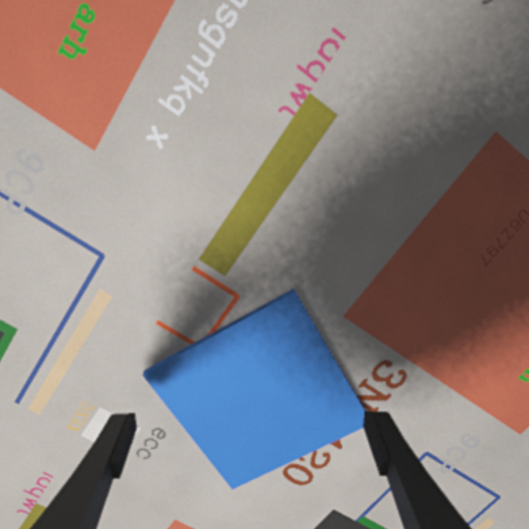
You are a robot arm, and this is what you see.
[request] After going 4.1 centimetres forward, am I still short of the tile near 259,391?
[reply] No.
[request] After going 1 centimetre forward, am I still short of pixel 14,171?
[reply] Yes.
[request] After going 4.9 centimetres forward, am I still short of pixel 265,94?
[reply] No.
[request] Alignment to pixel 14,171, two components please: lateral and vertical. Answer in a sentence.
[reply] Shift 7.0 centimetres to the left and 7.3 centimetres up.
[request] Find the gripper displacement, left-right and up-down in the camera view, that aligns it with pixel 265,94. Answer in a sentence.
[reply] Go 0.5 centimetres to the right and 9.4 centimetres up.
